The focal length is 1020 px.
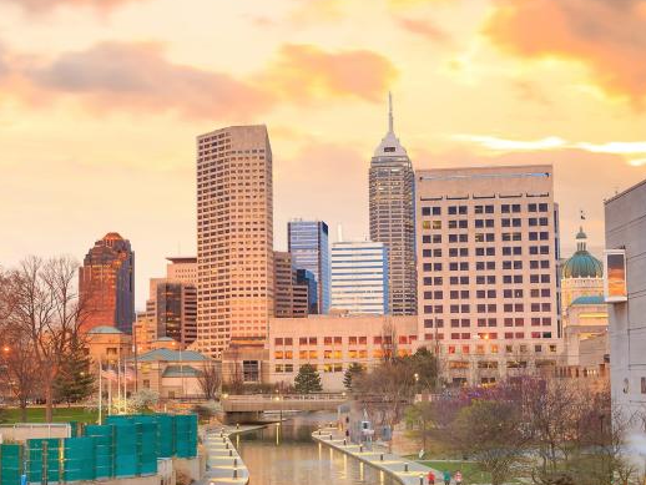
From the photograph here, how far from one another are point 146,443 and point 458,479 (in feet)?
57.8

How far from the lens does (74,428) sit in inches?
2451

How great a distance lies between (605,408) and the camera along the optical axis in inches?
2833

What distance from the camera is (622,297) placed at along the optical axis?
2339 inches

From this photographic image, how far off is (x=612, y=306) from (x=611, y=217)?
534 cm

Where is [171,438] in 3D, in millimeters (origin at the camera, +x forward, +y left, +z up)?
(57924, 8754, -11311)

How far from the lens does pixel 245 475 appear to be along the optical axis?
2600 inches

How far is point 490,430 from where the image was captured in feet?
165

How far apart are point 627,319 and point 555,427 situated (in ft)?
27.9

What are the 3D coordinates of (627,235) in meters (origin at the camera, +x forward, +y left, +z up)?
(58.70, -17.13, 0.39)

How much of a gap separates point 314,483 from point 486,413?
12.8 metres

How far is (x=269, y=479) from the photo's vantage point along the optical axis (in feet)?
222

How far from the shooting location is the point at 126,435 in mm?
50612

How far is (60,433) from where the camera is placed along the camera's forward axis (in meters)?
61.6

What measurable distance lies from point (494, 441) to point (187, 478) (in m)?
21.9

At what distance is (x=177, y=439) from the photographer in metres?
61.5

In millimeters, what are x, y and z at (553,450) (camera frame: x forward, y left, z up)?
(52205, -11626, -10583)
